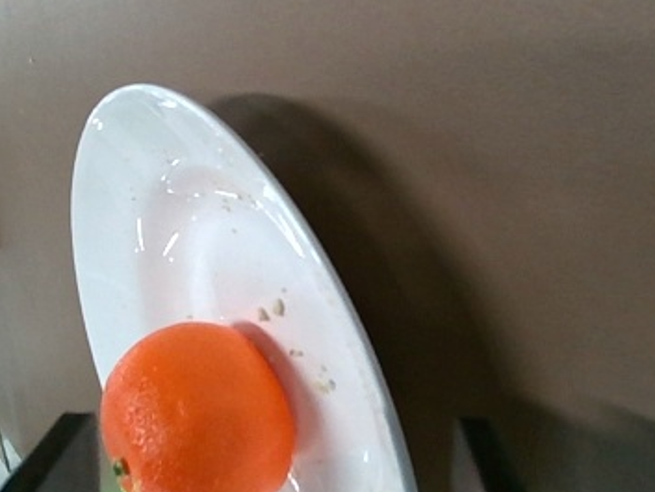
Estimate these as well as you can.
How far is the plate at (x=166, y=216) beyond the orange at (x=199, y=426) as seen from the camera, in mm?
49 mm
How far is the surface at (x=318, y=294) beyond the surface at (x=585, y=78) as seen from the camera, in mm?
84 mm
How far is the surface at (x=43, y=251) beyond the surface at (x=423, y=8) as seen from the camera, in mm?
337 mm
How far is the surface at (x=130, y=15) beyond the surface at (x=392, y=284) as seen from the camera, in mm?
86 mm
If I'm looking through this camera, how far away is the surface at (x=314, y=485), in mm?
270 mm
